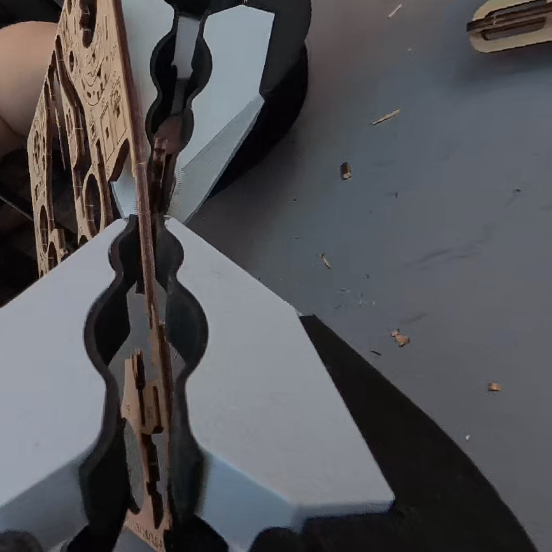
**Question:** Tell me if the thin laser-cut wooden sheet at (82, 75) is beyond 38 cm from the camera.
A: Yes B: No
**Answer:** B

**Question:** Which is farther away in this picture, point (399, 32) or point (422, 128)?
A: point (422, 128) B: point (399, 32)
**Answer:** B

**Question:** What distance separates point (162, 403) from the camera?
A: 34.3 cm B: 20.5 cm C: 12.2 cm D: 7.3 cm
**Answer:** C

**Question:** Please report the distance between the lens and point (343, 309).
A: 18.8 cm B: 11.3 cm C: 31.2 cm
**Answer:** A

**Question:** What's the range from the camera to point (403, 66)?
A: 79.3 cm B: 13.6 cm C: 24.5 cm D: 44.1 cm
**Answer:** C

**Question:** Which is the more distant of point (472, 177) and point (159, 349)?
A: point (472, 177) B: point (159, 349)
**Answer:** A

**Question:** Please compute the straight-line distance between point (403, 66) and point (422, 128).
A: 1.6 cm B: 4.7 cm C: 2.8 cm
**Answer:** B

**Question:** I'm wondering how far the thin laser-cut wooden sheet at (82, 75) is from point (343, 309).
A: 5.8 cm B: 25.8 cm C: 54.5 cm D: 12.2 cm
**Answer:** D

